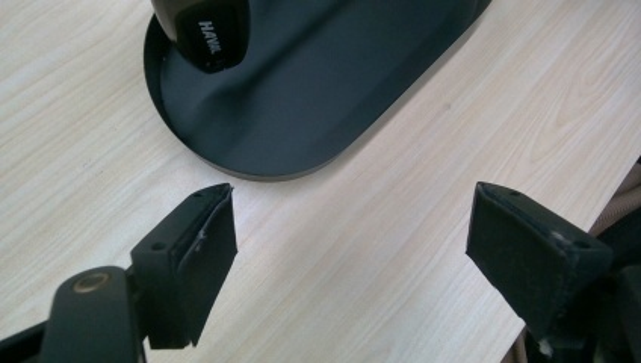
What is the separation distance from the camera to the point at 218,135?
0.746 ft

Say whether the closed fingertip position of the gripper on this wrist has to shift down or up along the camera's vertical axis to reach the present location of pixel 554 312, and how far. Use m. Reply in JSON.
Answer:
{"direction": "down", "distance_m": 0.020}

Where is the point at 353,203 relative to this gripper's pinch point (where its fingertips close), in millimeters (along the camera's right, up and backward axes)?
(13, -8, -121)

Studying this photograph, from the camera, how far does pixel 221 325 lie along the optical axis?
210 mm

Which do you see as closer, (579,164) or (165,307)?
(165,307)

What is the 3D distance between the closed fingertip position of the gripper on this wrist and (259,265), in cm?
12.6

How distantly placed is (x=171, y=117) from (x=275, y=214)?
97mm

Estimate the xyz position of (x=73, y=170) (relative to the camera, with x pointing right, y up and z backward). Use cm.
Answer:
(-15.9, 0.8, -21.0)

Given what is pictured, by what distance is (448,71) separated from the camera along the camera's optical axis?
26.3cm

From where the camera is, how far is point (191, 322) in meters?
0.070

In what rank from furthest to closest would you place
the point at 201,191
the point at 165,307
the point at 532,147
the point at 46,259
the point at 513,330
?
the point at 532,147 → the point at 513,330 → the point at 46,259 → the point at 201,191 → the point at 165,307

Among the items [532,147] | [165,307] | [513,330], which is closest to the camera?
[165,307]

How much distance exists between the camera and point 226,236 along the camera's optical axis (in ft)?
0.299

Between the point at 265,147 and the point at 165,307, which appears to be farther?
the point at 265,147

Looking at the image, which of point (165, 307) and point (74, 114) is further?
point (74, 114)

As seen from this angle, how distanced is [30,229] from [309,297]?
17.9 centimetres

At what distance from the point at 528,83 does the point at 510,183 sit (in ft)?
0.291

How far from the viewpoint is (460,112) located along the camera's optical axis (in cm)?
25.8

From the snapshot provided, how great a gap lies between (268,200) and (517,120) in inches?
8.24

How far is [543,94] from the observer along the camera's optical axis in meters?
0.272

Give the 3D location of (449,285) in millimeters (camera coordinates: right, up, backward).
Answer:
(93, -74, -236)

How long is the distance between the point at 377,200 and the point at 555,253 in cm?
17.2

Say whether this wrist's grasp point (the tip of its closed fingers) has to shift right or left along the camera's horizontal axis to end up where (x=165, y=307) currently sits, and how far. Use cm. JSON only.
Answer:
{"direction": "left", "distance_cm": 4.1}

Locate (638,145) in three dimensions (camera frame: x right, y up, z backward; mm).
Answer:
(271, 31, -278)

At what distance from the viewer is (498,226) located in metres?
0.084

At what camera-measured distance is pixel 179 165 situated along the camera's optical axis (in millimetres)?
220

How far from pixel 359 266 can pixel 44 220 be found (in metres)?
0.204
